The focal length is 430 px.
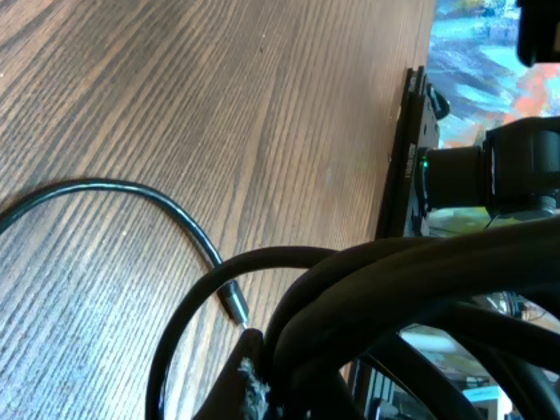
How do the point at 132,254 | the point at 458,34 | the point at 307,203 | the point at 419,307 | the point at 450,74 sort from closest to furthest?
the point at 419,307, the point at 132,254, the point at 307,203, the point at 458,34, the point at 450,74

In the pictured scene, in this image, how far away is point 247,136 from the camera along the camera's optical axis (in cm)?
25.4

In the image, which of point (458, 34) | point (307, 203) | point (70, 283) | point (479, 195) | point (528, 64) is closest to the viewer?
point (528, 64)

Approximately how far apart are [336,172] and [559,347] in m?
0.28

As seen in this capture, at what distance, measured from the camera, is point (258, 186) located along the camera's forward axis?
26.2 centimetres

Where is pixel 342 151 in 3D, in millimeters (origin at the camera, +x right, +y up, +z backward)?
(52, 49, -361)

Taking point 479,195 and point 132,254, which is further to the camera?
point 479,195

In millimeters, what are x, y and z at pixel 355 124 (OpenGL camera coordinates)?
(67, 76, -383)

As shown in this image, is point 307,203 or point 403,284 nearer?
point 403,284

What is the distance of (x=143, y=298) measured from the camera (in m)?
0.19

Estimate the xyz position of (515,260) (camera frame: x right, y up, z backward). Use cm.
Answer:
(3.8, -0.8, -6.8)

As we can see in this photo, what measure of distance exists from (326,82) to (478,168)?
174 millimetres

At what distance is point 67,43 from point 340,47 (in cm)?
25.1

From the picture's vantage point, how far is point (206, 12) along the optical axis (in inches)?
8.91

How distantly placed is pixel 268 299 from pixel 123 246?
0.364ft

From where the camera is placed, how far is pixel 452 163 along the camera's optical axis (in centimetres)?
41.8

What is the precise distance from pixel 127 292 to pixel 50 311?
33 mm

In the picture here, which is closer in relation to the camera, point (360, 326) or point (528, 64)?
point (360, 326)

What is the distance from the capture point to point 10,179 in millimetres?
146

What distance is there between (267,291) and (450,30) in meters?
0.98

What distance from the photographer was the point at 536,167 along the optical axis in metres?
0.36

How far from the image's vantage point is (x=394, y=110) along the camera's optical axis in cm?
47.6

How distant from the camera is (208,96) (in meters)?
0.23
